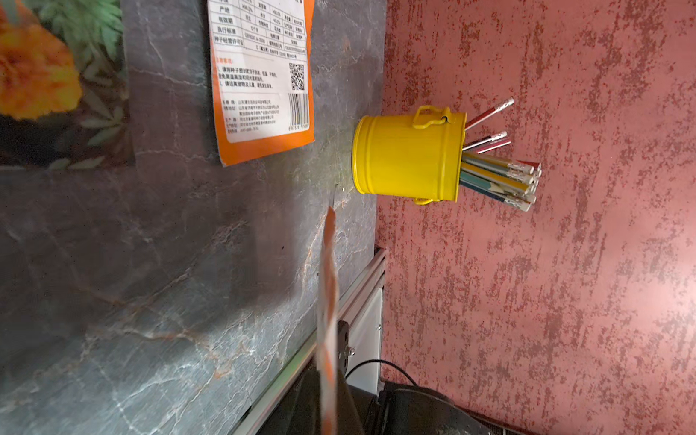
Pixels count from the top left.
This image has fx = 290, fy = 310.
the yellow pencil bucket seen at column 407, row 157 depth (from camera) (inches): 12.5
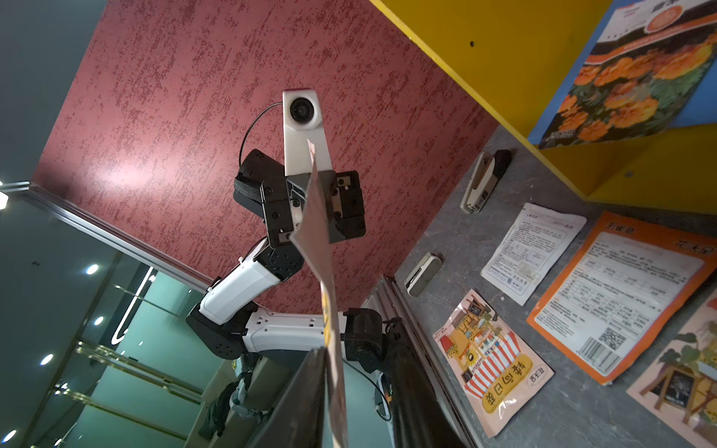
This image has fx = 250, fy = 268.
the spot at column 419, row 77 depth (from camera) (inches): 27.2
